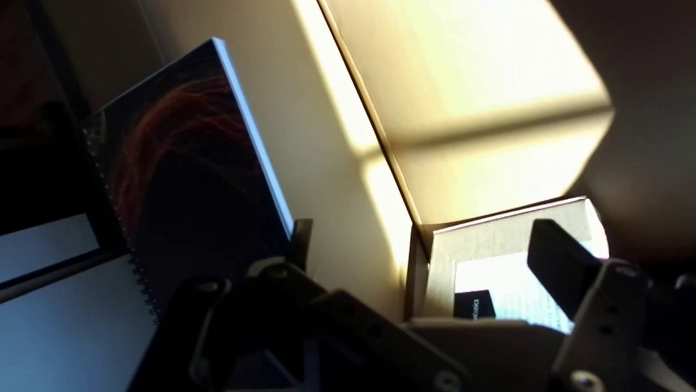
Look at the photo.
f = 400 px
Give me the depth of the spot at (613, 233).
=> It's about 378 mm away.
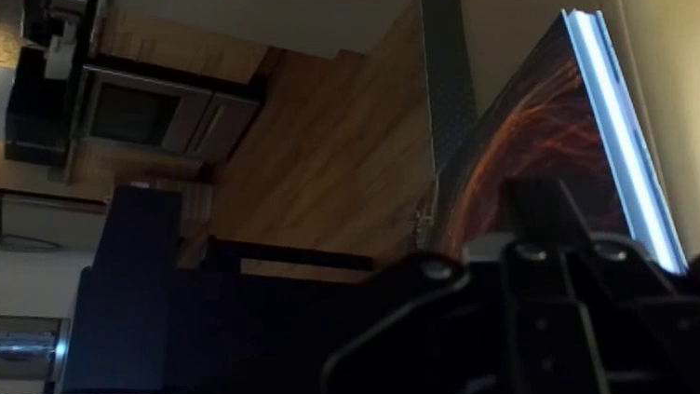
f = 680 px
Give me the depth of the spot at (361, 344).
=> It's about 102 mm away.
